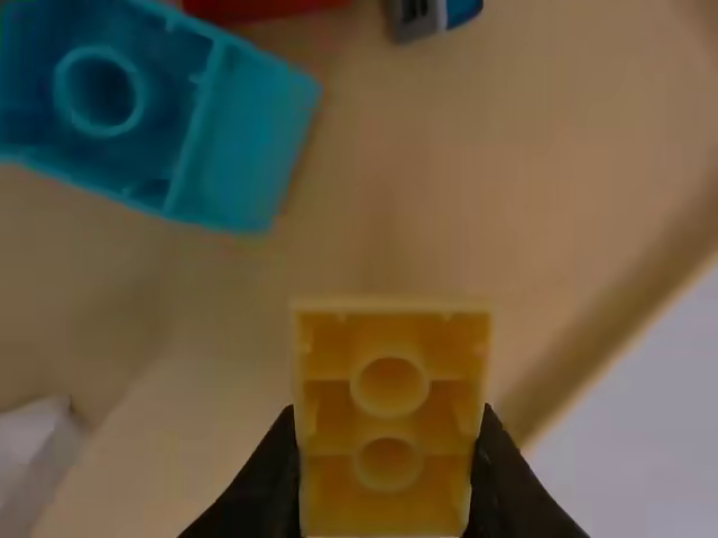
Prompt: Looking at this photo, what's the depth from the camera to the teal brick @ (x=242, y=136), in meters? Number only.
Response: 0.080

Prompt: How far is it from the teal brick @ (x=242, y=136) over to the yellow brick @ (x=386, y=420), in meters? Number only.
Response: 0.057

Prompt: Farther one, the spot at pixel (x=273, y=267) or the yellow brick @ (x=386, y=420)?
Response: spot at pixel (x=273, y=267)

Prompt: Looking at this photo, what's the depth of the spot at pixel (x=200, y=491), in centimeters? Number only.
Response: 12.6

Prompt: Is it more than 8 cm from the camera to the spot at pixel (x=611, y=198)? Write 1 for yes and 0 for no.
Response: 1

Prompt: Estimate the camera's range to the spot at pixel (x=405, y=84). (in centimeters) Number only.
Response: 9.8

